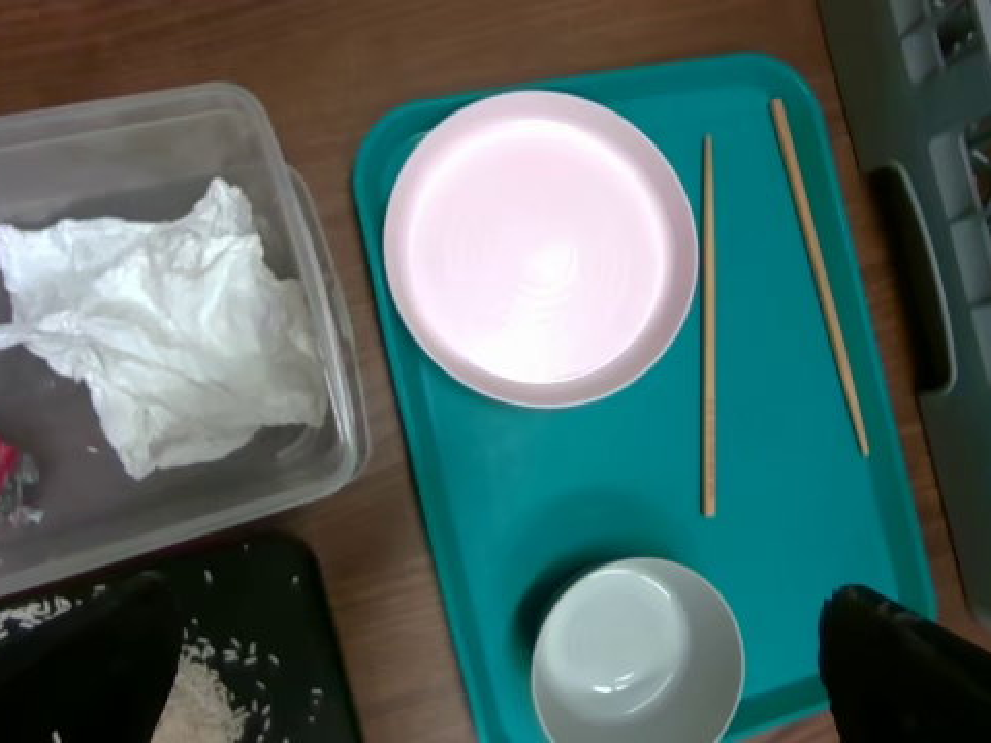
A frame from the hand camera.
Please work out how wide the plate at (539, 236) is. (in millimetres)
186
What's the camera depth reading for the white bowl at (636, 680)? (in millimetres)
401
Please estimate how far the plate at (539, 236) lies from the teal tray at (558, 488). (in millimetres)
153
